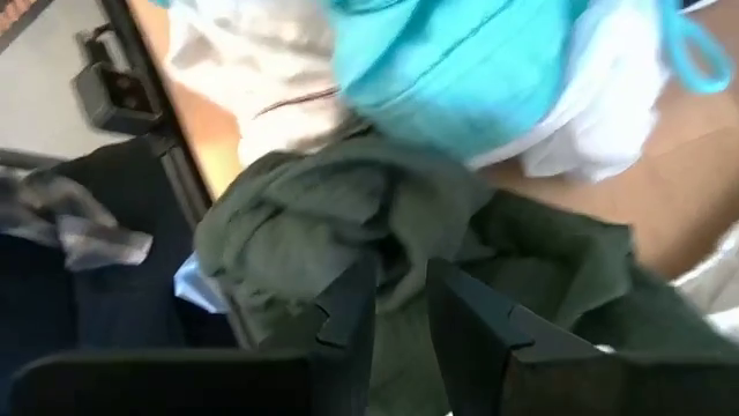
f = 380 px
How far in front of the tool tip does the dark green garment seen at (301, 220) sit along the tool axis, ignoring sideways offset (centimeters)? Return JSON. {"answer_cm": 5.8}
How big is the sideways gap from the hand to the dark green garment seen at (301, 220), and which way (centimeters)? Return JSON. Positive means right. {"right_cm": -4.1}
